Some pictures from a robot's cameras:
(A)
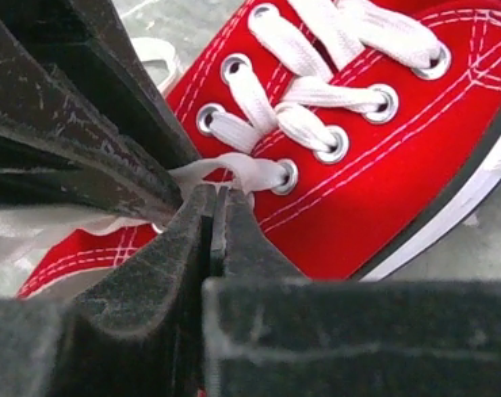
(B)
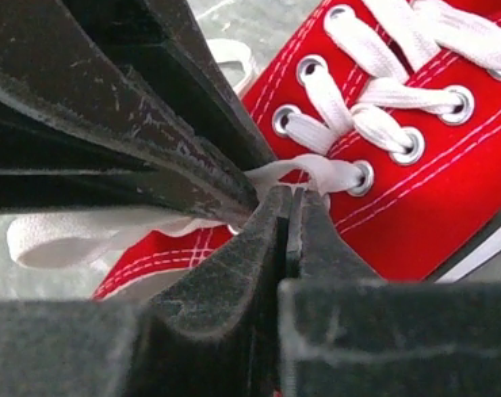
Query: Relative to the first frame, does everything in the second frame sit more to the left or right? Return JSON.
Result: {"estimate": "right"}
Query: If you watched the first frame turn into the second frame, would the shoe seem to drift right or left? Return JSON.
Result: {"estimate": "right"}
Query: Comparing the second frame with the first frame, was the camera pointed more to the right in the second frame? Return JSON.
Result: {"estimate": "no"}
